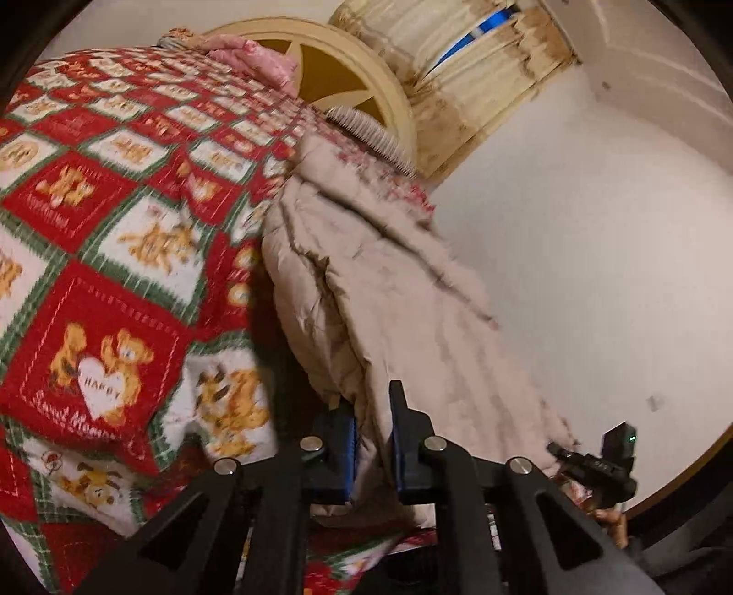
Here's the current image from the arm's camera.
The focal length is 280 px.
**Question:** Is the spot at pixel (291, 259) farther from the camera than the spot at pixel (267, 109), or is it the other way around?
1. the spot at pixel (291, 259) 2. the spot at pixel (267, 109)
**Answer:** 2

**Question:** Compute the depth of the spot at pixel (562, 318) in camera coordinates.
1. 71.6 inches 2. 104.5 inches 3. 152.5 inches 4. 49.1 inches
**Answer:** 4

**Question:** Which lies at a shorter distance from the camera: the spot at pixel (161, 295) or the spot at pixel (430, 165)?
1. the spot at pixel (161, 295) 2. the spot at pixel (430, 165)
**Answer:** 1

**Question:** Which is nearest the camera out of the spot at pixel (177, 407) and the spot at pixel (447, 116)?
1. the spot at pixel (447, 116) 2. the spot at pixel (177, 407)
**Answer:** 2

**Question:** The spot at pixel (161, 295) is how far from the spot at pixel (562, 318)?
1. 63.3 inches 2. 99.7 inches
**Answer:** 1

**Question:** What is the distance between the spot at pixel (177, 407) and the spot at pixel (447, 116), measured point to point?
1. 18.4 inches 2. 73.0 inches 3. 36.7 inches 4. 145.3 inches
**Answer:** 2

